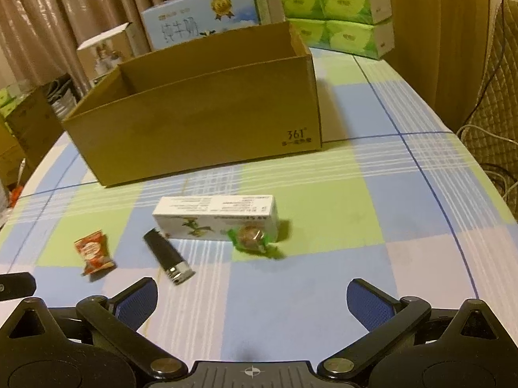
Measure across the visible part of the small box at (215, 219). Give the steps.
Actual span ≈ 4.5 cm
Edges: (215, 195), (215, 239)
Apparent span = 239 - 195 = 44 px
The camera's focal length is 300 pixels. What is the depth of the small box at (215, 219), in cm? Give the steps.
Depth = focal length · actual span / apparent span = 300 · 4.5 / 44 = 30.7 cm
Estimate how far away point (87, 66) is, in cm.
56.4
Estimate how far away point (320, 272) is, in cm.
24.9
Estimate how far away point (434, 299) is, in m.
0.20
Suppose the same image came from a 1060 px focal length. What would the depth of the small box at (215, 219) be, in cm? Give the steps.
Depth = focal length · actual span / apparent span = 1060 · 4.5 / 44 = 108.4 cm
